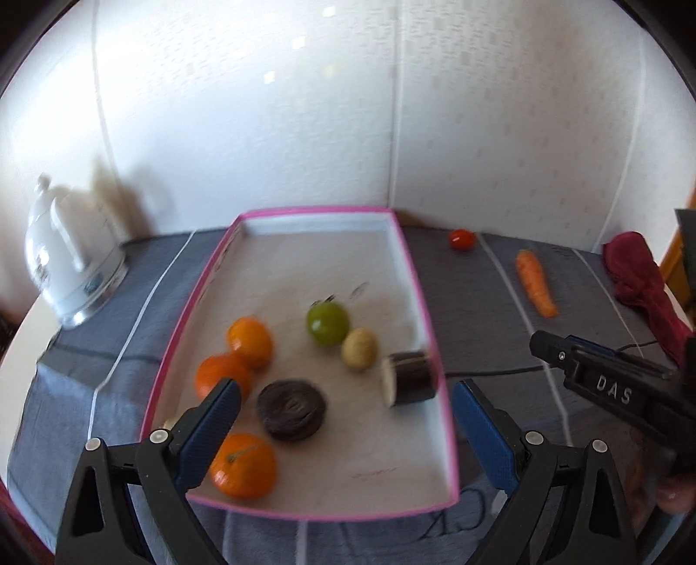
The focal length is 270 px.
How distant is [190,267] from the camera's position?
276 millimetres

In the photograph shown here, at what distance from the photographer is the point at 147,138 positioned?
22.2 centimetres

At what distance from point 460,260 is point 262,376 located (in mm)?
236

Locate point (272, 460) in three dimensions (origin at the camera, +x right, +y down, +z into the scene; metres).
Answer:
(-0.041, 0.087, 0.126)

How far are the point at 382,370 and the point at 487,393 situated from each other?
0.08 meters

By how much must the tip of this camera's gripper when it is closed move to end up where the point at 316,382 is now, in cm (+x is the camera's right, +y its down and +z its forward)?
(-2.1, 2.1, 5.0)

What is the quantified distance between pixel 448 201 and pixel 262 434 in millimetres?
314

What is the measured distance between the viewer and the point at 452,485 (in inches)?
4.20

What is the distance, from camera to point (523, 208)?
0.29 m

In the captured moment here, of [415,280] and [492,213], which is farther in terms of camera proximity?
[492,213]

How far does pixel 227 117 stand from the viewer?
22.3 cm

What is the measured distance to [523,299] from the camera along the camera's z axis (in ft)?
0.78

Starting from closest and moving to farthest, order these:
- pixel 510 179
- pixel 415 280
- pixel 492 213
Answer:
pixel 415 280 < pixel 510 179 < pixel 492 213

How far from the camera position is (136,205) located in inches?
11.39

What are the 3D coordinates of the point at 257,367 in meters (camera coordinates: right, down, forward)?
(-0.063, 0.045, 0.180)

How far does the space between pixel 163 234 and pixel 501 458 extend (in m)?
0.45

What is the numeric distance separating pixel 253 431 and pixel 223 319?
108 millimetres

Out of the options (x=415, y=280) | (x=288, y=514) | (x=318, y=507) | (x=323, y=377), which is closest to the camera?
(x=288, y=514)

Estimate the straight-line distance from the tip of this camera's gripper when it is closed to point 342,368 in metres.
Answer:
0.06

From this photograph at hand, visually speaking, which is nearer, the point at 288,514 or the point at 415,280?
the point at 288,514

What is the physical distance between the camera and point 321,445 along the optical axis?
15.0 cm

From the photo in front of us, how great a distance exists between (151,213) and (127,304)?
15.5cm

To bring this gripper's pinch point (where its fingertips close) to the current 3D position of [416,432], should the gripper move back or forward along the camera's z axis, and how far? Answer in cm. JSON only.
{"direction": "forward", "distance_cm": 2.3}

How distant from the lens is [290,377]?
7.21 inches

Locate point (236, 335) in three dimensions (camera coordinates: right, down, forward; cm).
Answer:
(-7.6, 2.3, 17.5)

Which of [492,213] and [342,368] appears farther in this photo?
[492,213]

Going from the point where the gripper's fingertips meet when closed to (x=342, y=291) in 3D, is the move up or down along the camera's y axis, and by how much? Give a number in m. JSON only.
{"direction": "up", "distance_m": 0.045}
